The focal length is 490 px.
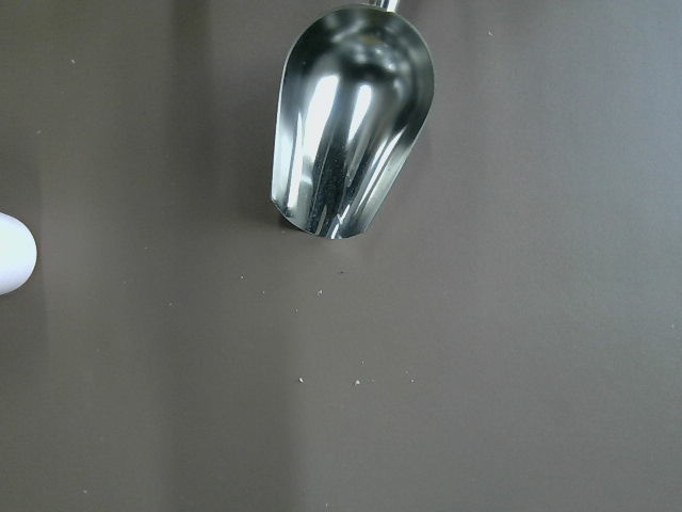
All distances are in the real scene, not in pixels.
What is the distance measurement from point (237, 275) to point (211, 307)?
0.029 m

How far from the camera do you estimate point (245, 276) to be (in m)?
0.348

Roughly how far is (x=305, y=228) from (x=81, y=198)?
164 mm

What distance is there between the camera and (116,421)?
0.347m

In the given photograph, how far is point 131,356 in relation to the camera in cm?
34.8

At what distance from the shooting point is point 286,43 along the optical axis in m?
0.353

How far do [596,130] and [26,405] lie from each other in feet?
1.468

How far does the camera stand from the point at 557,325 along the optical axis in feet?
1.123

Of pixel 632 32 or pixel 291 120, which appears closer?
pixel 291 120

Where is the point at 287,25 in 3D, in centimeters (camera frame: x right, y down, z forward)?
(-4.0, -16.4, 35.3)

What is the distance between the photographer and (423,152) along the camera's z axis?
0.349m

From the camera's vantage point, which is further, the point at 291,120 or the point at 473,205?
the point at 473,205

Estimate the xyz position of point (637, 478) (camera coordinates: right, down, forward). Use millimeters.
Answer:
(203, 154, 337)

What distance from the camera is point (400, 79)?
0.321 m

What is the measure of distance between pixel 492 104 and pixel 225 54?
19.4cm

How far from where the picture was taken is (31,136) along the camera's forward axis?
355 millimetres

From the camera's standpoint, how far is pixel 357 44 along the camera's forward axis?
1.040 feet

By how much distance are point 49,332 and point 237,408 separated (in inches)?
5.70

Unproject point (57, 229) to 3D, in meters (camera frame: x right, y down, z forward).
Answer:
(-0.204, -0.018, 0.353)

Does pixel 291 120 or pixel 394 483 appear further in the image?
pixel 394 483

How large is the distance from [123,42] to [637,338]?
16.56 inches
